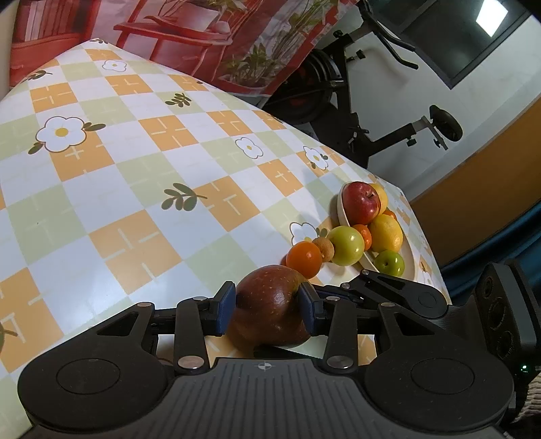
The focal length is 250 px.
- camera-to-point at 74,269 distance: 13 cm
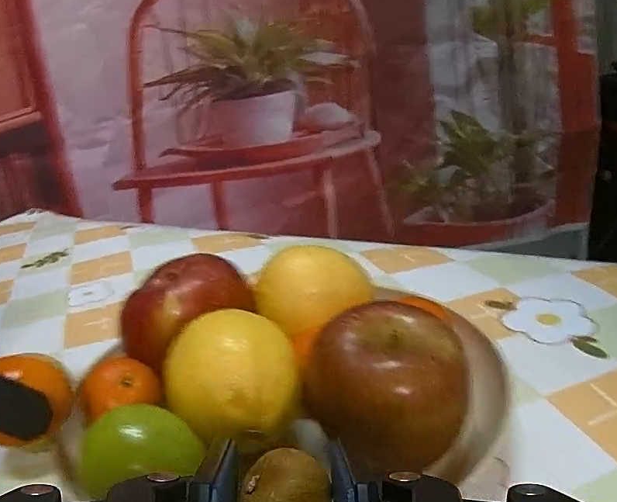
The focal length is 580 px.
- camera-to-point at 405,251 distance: 43 cm
